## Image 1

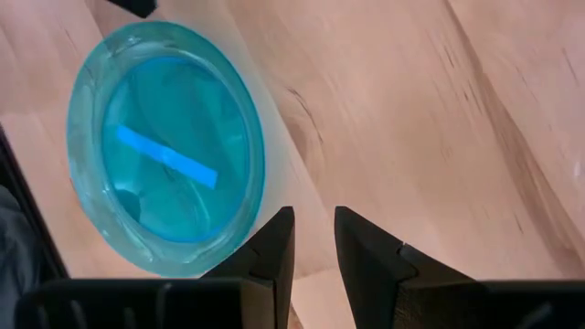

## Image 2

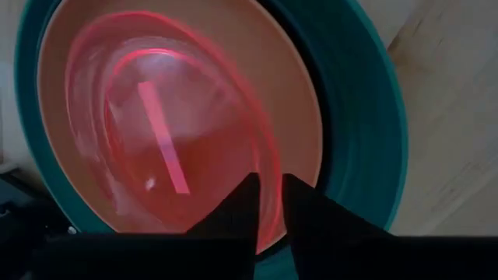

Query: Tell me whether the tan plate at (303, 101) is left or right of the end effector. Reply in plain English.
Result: Confirmed: right.
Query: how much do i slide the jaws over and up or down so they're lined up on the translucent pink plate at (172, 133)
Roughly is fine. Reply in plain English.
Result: I'd say 60 millimeters to the left and 6 millimeters up.
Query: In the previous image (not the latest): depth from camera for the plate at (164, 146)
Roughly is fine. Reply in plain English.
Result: I'd estimate 189 millimeters.
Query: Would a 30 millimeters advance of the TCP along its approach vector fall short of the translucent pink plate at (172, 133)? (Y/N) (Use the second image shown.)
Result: Y
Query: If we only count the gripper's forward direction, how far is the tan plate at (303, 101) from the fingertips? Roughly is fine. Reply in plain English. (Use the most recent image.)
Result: 28 millimeters ahead.
